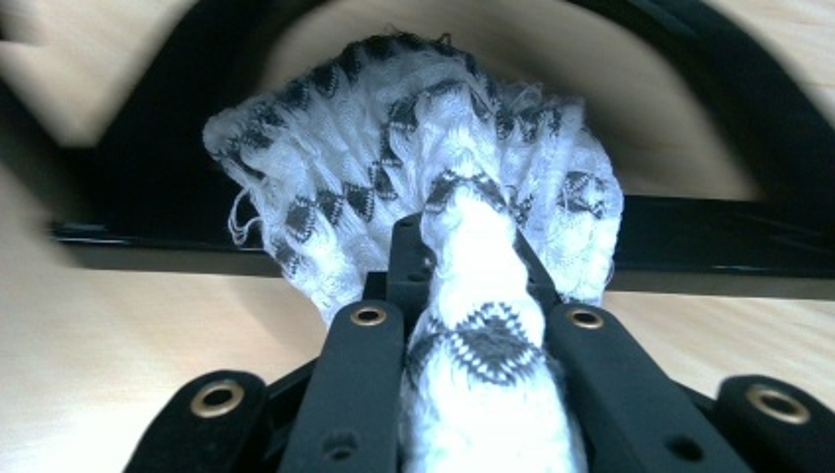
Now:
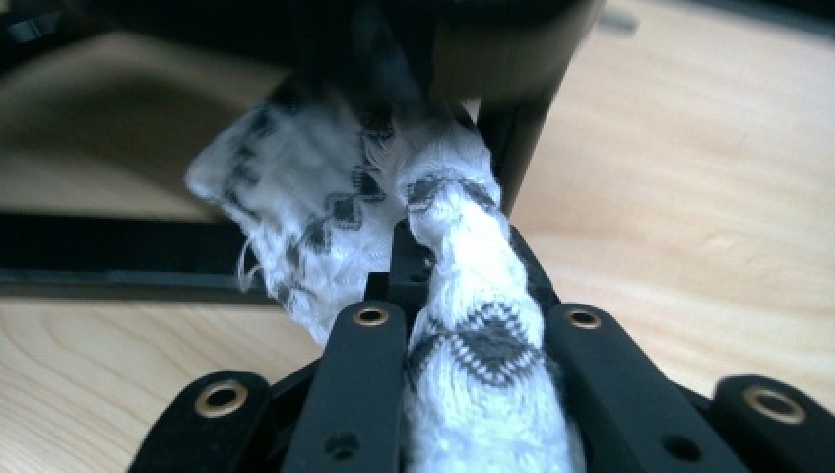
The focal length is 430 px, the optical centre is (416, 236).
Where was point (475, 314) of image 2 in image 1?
moved
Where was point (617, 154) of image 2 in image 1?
out of view
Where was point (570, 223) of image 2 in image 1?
out of view
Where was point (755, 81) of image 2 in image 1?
out of view
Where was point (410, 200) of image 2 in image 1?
moved
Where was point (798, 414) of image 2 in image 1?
on the gripper
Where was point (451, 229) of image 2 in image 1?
moved
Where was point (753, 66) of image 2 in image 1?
out of view
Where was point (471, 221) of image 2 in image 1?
moved
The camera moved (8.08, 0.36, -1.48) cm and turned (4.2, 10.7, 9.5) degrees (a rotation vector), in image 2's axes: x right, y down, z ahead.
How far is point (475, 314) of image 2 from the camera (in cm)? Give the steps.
Match in image 1: it moved, so can't triangulate
Estimated depth: about 7.0 cm
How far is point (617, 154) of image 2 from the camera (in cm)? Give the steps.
Match in image 1: out of view, so can't triangulate
Estimated depth: about 22.3 cm
